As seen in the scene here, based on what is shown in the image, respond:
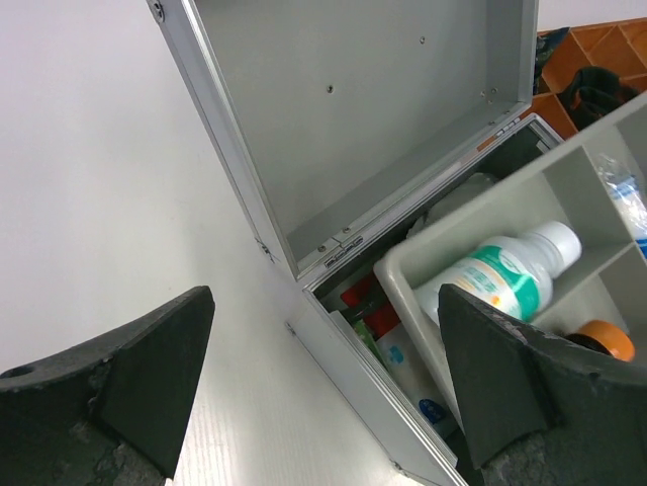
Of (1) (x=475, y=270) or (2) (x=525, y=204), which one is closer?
(1) (x=475, y=270)

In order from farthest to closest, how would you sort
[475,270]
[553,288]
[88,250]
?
[88,250]
[553,288]
[475,270]

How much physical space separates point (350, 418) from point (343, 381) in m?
0.05

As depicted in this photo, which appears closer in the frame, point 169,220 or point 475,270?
point 475,270

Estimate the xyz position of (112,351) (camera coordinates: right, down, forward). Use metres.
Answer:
(-0.047, 0.024, 0.085)

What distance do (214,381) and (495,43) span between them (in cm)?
34.8

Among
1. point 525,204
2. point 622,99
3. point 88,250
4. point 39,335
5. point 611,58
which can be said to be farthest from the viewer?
point 611,58

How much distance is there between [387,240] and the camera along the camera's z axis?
28.2 centimetres

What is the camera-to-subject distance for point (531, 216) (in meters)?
0.24

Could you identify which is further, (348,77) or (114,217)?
(114,217)

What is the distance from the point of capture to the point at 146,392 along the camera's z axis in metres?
0.09

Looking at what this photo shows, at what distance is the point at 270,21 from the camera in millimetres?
200

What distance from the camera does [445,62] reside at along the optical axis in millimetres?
288

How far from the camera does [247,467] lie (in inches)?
11.63

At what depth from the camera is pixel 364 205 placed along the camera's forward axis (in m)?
0.27

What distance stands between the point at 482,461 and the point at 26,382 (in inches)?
4.23

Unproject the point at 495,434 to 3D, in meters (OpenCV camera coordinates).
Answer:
(0.042, 0.048, 0.098)

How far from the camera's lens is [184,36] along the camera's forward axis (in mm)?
164

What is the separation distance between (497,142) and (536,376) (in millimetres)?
264

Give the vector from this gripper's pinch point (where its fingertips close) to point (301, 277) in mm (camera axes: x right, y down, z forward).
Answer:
(-14, 2, 84)

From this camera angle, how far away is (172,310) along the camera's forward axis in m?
0.11

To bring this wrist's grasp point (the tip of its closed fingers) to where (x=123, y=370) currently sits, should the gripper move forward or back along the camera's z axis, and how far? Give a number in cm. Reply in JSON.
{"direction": "back", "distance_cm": 6.5}

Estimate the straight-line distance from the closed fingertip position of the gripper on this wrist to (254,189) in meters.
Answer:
0.08

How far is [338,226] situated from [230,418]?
0.575 ft

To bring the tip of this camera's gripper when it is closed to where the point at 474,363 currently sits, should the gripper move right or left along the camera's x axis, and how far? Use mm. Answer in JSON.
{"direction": "right", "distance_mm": 44}

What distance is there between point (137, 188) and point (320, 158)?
0.650 ft

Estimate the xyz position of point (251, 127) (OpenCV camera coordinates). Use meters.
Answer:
(-0.043, -0.063, 0.217)
